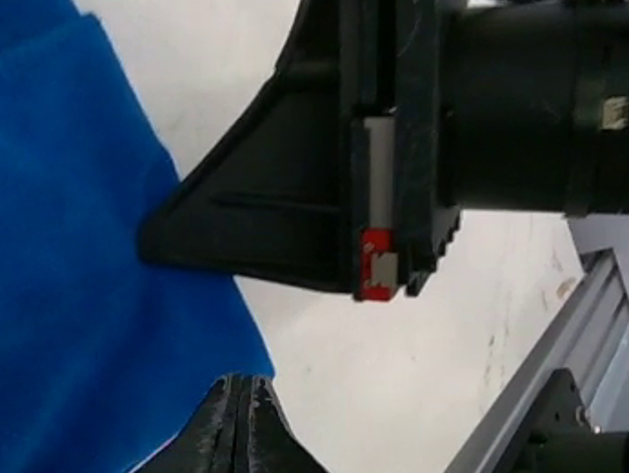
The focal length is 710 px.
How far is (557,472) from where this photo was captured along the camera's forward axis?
1.358 feet

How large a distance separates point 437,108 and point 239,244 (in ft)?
0.259

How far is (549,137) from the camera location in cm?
17.8

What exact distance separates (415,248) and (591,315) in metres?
0.465

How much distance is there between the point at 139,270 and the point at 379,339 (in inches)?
6.13

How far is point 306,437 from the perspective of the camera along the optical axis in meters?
0.301

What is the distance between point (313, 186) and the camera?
0.694ft

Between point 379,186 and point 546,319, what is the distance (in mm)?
390

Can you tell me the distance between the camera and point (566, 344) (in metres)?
0.542

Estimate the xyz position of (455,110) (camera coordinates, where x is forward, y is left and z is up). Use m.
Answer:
(0.183, -0.035, 0.032)

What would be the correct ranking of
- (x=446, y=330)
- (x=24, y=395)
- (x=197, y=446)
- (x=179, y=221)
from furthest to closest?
(x=446, y=330) → (x=179, y=221) → (x=24, y=395) → (x=197, y=446)

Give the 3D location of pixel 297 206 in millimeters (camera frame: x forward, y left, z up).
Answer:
(211, 5, 9)

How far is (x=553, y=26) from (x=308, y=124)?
70 mm

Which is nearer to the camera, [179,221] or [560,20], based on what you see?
[560,20]

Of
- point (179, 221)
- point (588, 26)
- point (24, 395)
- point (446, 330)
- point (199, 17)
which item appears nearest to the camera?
point (588, 26)

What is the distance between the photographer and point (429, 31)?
171mm

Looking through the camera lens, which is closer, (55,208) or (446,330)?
(55,208)

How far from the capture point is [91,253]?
227 mm

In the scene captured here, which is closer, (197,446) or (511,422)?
(197,446)

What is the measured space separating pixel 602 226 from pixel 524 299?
0.201m

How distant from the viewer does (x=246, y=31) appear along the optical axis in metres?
0.330

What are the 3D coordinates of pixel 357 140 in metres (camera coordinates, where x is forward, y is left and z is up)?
(0.184, -0.011, 0.024)

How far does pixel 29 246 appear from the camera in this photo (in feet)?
0.689
